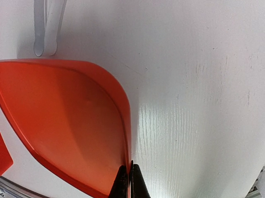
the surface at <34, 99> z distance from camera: 11 cm.
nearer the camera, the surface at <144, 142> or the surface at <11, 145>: The surface at <144, 142>.
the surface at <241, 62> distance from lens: 13 cm.
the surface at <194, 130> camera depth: 16 cm.
